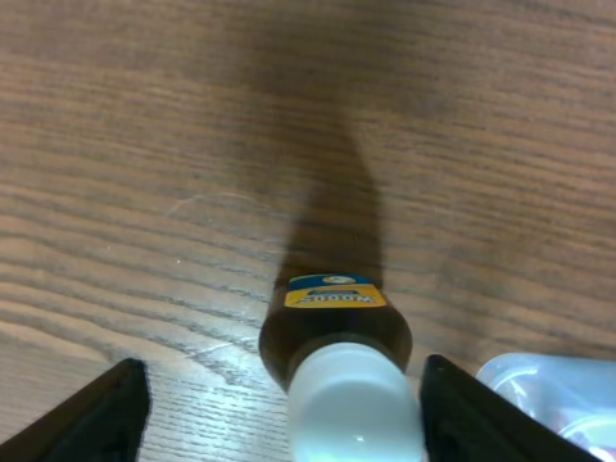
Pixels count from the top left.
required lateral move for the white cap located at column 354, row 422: Right.
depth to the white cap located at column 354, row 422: 8 centimeters.
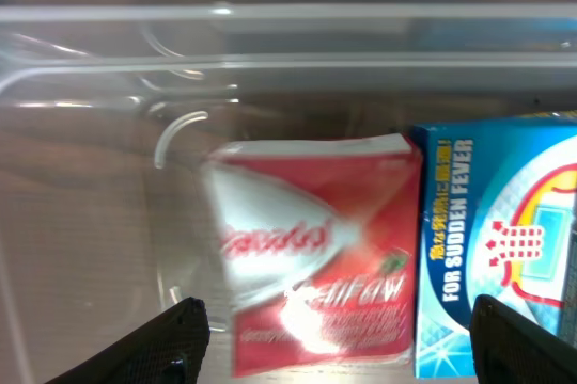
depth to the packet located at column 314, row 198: 11 centimeters.
